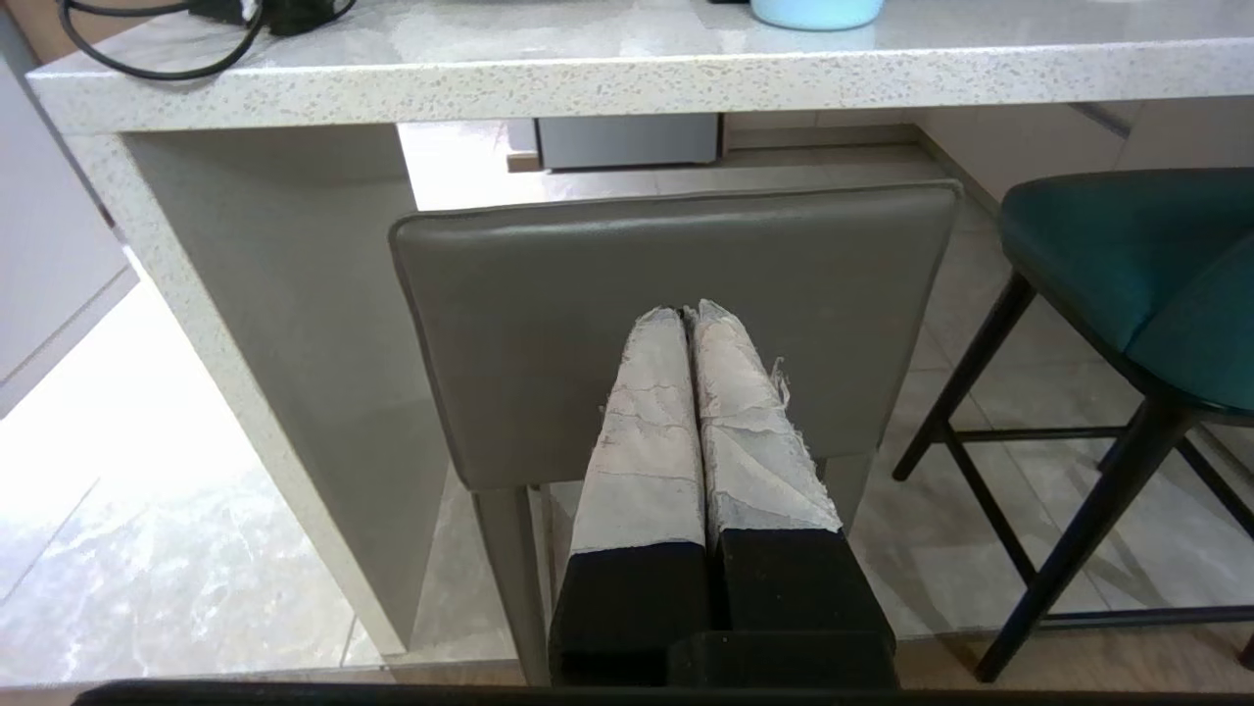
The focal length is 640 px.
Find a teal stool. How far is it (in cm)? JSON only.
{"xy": [1125, 241], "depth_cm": 70.7}
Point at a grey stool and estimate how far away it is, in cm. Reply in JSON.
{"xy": [533, 280], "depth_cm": 42.9}
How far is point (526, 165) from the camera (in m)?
2.34
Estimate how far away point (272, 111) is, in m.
0.46
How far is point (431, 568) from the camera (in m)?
1.12
